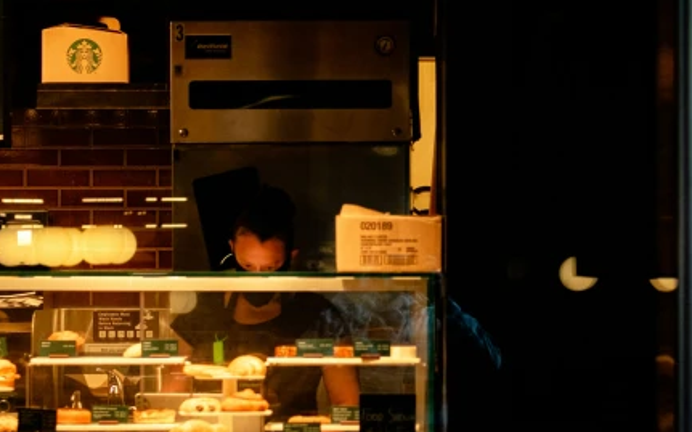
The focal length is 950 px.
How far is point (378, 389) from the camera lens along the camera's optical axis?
128 inches

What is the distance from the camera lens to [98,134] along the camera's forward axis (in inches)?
229

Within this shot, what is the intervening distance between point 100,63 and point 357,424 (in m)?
2.10

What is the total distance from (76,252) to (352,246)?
125cm

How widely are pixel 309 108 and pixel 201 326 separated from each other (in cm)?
101

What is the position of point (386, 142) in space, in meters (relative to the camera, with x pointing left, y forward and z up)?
(-0.16, 4.00, 0.31)

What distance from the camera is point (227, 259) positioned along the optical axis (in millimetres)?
4378

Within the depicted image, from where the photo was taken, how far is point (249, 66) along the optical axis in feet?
12.9

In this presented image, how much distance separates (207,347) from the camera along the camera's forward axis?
12.2 ft

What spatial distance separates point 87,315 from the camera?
4050 mm

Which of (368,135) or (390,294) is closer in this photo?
(390,294)

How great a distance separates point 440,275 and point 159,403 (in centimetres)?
135

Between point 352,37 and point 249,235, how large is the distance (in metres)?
0.93

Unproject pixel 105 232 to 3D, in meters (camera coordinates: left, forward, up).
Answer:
(1.01, 3.91, -0.07)

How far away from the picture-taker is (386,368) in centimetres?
323

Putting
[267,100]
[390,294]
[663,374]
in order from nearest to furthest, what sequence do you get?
1. [663,374]
2. [390,294]
3. [267,100]

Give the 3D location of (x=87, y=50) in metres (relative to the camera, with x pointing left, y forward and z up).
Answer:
(1.17, 4.23, 0.75)

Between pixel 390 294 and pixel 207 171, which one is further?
pixel 207 171

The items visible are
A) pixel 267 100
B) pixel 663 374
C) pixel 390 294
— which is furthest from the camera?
pixel 267 100

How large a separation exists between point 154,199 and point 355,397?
2.91m

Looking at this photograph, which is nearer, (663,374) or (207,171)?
(663,374)

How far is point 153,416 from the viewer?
3.58 m

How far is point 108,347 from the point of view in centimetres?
383
